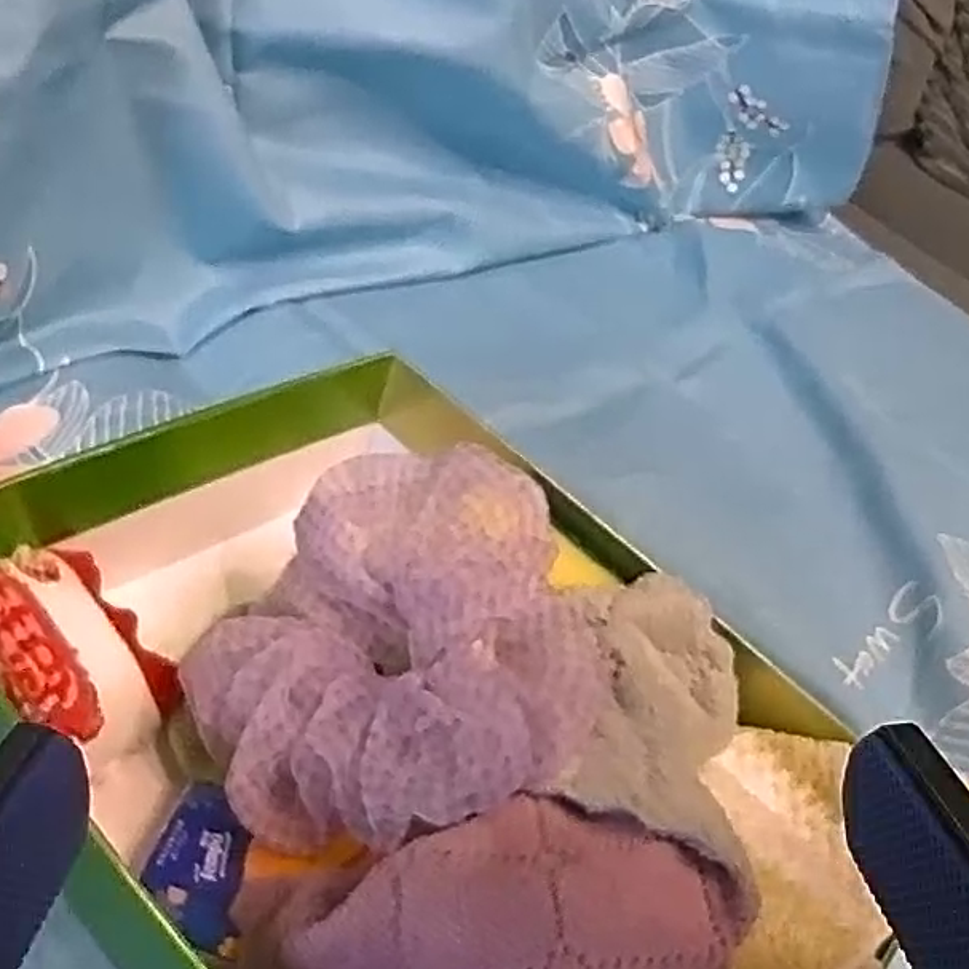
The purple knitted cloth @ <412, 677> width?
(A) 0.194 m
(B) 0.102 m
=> B
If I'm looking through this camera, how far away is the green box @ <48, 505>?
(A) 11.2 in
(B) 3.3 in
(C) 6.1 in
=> A
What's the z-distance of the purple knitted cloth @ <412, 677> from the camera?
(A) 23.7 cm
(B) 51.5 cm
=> A
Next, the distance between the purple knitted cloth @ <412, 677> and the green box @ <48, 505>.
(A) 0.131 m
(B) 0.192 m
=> A
